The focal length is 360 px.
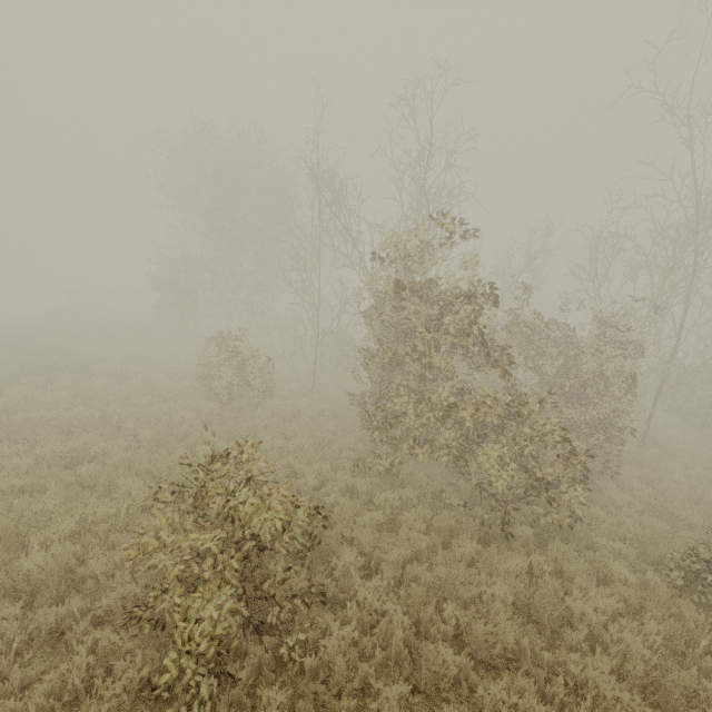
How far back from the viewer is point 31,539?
18.6 ft

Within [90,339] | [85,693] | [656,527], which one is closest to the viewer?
[85,693]

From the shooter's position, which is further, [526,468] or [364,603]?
[526,468]

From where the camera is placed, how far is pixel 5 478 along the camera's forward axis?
23.8ft

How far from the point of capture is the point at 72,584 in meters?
5.09

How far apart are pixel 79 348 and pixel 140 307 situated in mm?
22632

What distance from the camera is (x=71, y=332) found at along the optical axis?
23094 mm

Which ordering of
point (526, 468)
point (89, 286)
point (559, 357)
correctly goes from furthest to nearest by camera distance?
1. point (89, 286)
2. point (559, 357)
3. point (526, 468)

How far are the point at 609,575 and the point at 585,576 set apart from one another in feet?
2.78

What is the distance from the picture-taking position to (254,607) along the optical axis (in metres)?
5.35

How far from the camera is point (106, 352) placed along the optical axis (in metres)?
19.1

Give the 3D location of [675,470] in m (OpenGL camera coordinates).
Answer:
(11.02, -3.93, -12.27)

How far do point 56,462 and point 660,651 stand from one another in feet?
38.2

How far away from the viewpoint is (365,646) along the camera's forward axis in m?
5.00

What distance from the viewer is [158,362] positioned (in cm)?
1805

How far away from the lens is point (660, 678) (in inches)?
183

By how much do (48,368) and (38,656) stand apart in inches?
601

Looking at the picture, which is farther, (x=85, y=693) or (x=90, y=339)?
(x=90, y=339)

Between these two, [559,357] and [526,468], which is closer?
[526,468]

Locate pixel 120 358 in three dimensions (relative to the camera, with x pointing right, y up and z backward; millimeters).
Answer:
(-11184, -132, -16922)

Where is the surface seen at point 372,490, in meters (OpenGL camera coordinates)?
(0.38, -3.19, -8.48)

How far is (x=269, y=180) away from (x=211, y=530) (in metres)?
24.3
